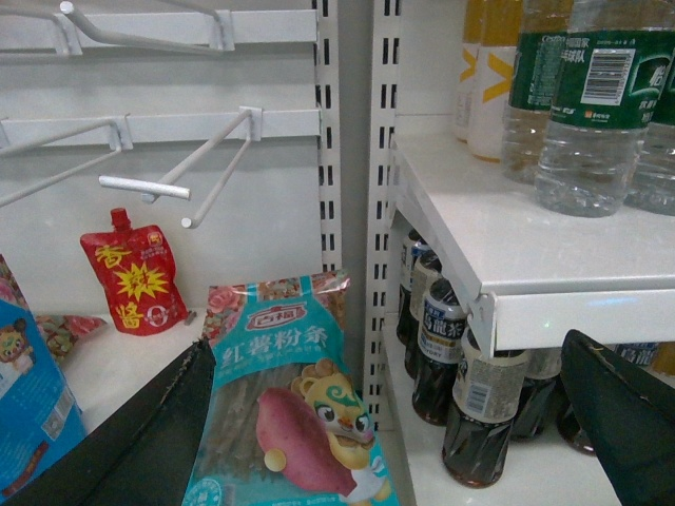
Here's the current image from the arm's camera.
Does moving the red pouch to the image centre require decreasing its x-coordinate?
[1] yes
[2] no
Answer: 2
In a list sorted by decreasing x-coordinate, would an object exactly at the image centre come before or after the red pouch?
[1] before
[2] after
Answer: 1
